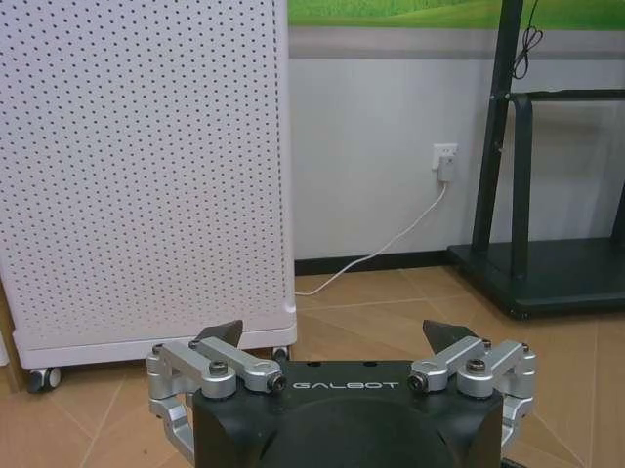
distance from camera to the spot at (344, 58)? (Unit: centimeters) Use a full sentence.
From the viewpoint of this photo, the spot at (344, 58) is 113.1 cm away.

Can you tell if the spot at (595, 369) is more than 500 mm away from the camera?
Yes

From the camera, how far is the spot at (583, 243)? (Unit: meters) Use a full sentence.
The spot at (583, 243) lies at roughly 1.355 m from the camera.

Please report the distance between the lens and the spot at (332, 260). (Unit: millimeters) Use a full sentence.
Along the camera's viewing axis, the spot at (332, 260) is 1327 mm out.

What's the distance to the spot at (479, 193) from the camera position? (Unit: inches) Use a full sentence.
Looking through the camera, the spot at (479, 193) is about 48.6 in away.

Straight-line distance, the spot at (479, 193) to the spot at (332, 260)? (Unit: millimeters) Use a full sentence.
Between the spot at (479, 193) and the spot at (332, 260), the distance is 525 mm.

